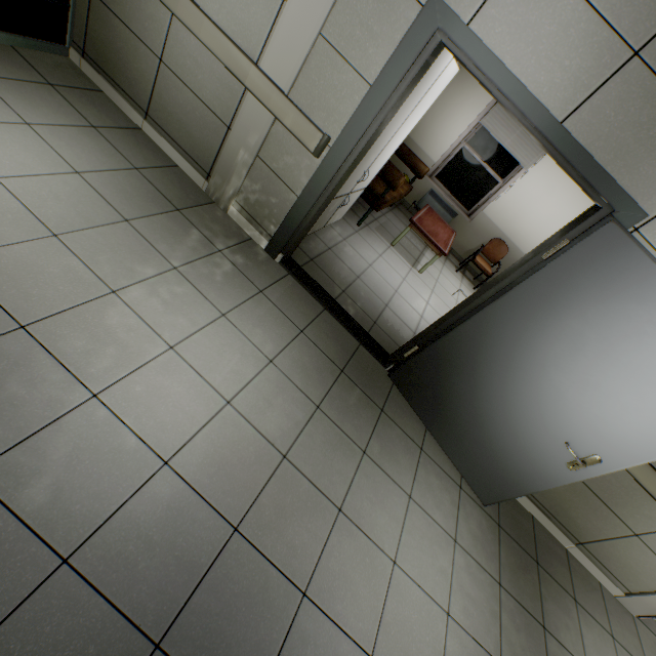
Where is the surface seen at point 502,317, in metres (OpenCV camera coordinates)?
(1.33, -0.08, 2.50)

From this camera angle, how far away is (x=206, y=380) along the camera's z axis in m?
2.09

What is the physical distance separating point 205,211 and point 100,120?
1174mm

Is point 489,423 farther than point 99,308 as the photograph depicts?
Yes

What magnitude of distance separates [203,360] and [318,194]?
1652 mm

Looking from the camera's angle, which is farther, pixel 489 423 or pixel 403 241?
pixel 403 241

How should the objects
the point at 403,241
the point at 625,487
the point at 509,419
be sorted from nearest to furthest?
the point at 509,419 → the point at 625,487 → the point at 403,241

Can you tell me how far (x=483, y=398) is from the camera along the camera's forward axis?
273cm

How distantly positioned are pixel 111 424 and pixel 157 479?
0.36 metres

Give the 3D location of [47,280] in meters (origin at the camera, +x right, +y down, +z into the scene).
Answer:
(-1.60, -0.27, 1.87)

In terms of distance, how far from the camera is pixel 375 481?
7.98 ft

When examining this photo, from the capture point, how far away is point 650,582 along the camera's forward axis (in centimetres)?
319

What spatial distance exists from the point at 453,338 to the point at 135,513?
243 centimetres

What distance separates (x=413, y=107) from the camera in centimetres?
307

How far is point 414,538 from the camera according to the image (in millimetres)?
2344

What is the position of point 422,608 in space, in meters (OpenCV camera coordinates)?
(0.60, 1.77, 2.08)

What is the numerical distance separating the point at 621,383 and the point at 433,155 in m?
5.90

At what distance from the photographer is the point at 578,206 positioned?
6059mm

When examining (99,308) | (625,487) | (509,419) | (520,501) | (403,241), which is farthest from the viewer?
(403,241)

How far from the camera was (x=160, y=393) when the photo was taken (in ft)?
6.17

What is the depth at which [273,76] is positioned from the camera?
250cm

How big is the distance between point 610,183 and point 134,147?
3.70 m

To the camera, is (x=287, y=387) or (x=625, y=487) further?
(x=625, y=487)
